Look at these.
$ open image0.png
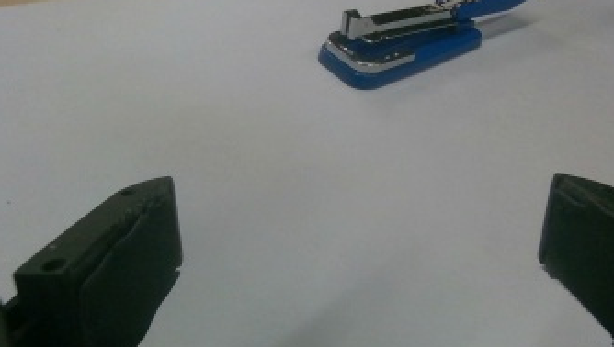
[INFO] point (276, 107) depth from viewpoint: 24.9 cm
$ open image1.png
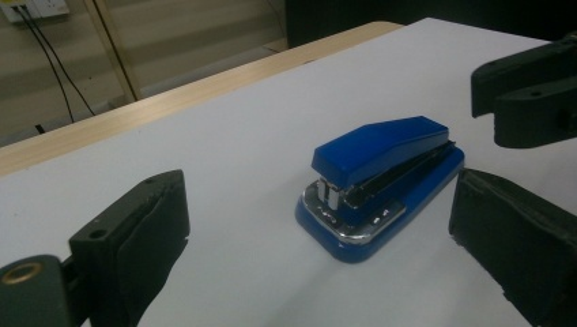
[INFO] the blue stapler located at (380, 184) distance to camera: 18.1 cm
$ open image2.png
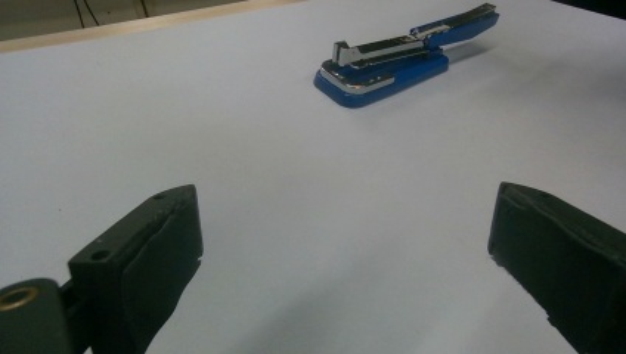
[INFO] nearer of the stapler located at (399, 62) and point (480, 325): Point (480, 325)
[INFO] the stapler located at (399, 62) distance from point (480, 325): 22.0 cm
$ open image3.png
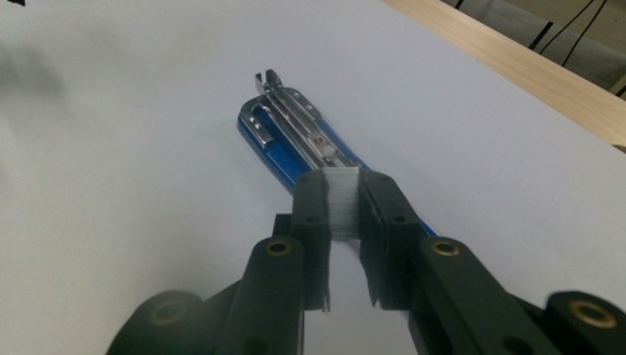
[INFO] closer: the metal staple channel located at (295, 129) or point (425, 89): The metal staple channel located at (295, 129)
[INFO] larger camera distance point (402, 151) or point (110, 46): Point (110, 46)
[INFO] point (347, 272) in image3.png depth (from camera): 19.3 cm
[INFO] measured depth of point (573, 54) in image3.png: 126.2 cm
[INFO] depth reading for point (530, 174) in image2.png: 21.5 cm
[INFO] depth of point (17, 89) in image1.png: 101.0 cm
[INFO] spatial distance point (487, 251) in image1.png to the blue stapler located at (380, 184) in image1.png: 10.4 cm
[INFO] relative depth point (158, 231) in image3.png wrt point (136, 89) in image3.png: -7.7 cm
